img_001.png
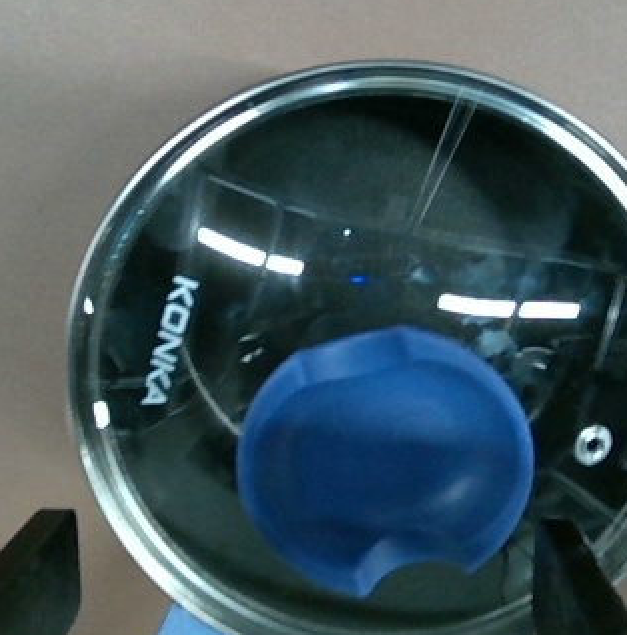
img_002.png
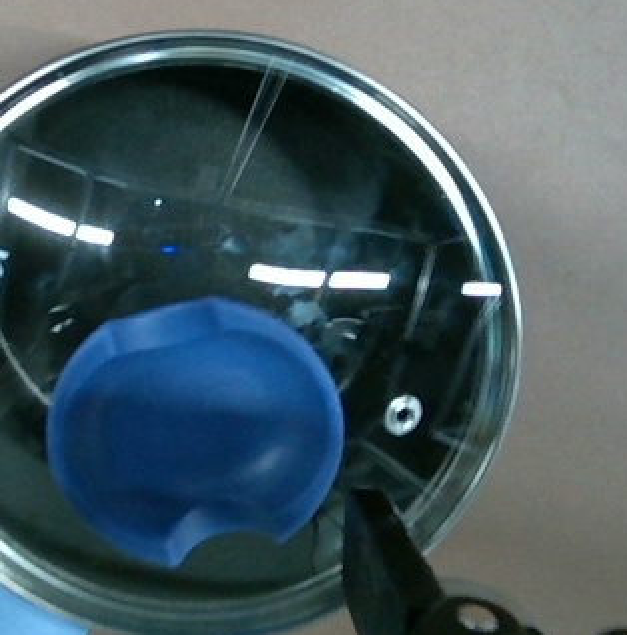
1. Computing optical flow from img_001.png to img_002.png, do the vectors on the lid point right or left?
Left.
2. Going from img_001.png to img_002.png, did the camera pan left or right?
Right.
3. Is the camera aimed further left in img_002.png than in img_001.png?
No.
